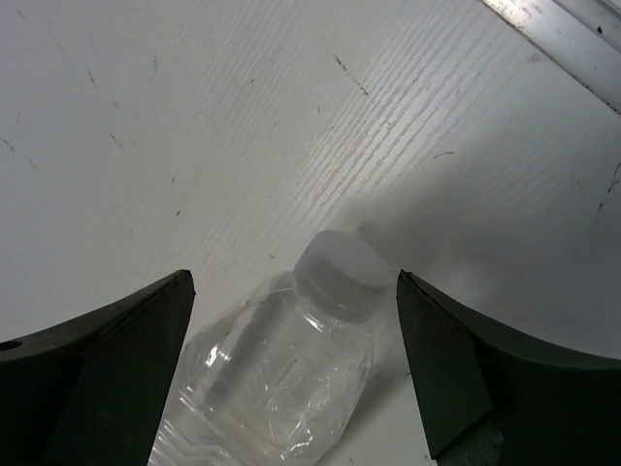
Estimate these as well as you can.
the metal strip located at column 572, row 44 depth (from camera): 143 mm
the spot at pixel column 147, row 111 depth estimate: 243 mm
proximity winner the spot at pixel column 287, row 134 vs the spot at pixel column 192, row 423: the spot at pixel column 287, row 134
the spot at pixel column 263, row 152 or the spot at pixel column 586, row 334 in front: the spot at pixel column 586, row 334
